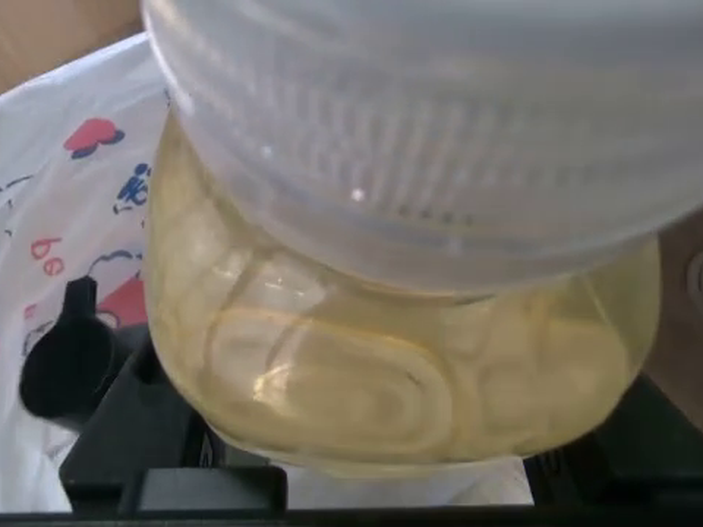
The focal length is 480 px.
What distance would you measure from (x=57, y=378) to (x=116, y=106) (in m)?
0.13

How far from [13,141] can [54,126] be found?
0.02 m

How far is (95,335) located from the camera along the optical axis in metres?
0.14

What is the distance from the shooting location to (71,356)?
0.449ft

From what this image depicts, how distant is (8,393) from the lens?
23.0 centimetres

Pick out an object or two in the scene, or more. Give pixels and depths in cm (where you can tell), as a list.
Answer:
- bottle (416, 337)
- bag (5, 278): 23.9 cm

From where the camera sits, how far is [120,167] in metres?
0.25

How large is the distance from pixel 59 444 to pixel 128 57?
19.5 centimetres

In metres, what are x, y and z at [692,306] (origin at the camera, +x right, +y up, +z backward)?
(0.176, -0.022, -0.264)

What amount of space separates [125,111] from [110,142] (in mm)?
24

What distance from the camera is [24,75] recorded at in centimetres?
48.9

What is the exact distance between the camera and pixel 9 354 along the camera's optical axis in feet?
0.77

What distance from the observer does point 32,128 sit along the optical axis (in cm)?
19.8

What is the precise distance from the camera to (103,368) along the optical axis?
13.3 cm

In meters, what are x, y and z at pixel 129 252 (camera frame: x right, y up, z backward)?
(-0.134, 0.007, -0.280)
